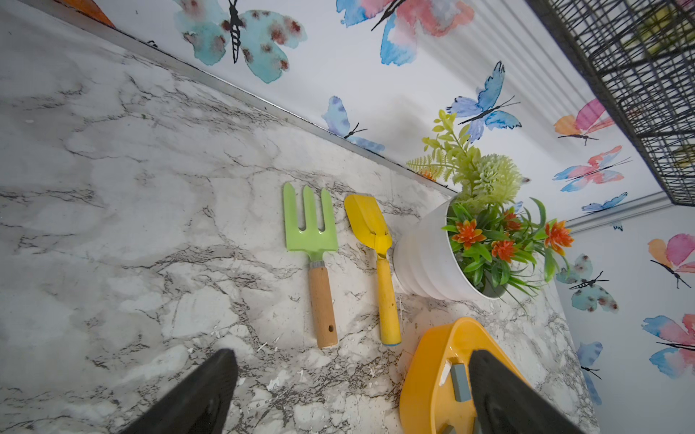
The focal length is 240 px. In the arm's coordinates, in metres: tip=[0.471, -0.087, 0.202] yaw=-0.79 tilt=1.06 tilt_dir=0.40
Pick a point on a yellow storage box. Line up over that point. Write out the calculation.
Yellow storage box: pixel (424, 376)
Where the gripper would land: (244, 356)
Offset right in the image ≈ 0.197 m
Offset up in the image ≈ -0.020 m
Image right, in the arm's axes = (cos(yaw), sin(yaw)) = (cos(-0.79), sin(-0.79)) = (0.704, -0.710)
Image up, in the arm's axes = (-sin(yaw), cos(yaw)) = (0.710, 0.704)
Move = offset right × image right + offset up × image up = 0.197 × (0.704, -0.710) + (-0.020) × (0.710, 0.704) = (0.124, -0.154) m
New position = tip + move = (0.471, -0.087) + (0.124, -0.154) = (0.595, -0.241) m
Distance to move = √(0.124² + (-0.154)²) = 0.198 m
Lined up before moving (within 0.02 m)? 0.198 ≥ 0.02, so no
